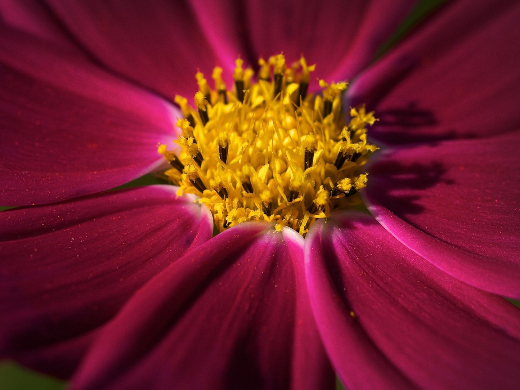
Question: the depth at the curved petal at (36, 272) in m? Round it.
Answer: 0.06 meters

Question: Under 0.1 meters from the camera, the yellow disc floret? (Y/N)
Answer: Y

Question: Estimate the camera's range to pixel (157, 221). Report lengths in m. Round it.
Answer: 0.07 meters

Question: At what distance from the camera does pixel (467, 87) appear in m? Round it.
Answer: 0.08 meters

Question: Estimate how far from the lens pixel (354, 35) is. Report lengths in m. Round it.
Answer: 0.08 meters

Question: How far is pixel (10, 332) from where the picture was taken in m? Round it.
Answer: 0.05 meters

